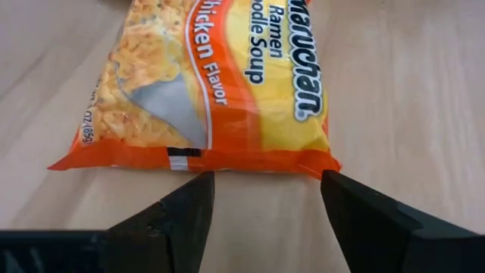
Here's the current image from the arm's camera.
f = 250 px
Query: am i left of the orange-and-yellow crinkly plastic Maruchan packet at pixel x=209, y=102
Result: no
